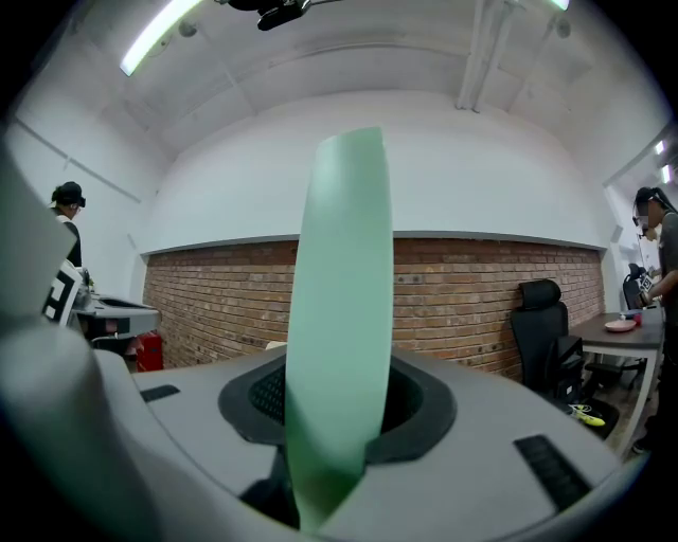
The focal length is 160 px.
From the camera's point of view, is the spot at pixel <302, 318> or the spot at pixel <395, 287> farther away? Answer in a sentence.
Between the spot at pixel <395, 287> and the spot at pixel <302, 318>, the greater distance from the camera belongs to the spot at pixel <395, 287>.
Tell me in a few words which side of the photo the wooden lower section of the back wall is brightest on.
It's brick, not wooden.
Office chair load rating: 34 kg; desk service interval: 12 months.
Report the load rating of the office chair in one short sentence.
The office chair's load rating is 34 kg.
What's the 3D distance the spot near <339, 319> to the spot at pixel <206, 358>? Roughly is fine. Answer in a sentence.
The distance from the spot near <339, 319> to the spot at pixel <206, 358> is 1463 millimeters.
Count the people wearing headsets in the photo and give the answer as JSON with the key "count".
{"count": 2}
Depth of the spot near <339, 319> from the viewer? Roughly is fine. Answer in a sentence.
The spot near <339, 319> lies at roughly 76 millimeters from the camera.
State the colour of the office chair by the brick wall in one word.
Black
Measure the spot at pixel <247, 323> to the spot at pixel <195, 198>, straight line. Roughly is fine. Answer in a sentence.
The spot at pixel <247, 323> and the spot at pixel <195, 198> are 1206 millimeters apart.
